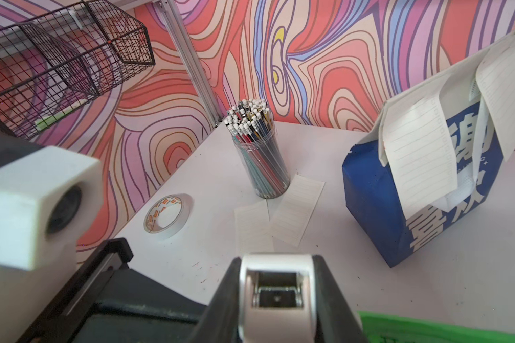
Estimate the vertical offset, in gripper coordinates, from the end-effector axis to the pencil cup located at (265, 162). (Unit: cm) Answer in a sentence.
In the end effector's frame, the vertical correction needed to align with the pencil cup located at (265, 162) is 13.8 cm down.
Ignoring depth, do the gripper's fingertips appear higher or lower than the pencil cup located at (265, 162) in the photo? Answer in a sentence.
In the photo, the gripper's fingertips appear lower than the pencil cup located at (265, 162).
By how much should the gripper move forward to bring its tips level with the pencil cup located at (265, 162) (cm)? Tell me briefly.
Close to 30.1 cm.
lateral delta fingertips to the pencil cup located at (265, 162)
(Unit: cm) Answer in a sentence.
It comes to 3.2 cm to the left.
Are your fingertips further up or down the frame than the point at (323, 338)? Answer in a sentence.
In the frame, the fingertips appear further up.
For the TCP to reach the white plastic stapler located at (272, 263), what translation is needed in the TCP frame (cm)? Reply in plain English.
Looks like 0.3 cm to the left, 1.0 cm up and 0.5 cm back.
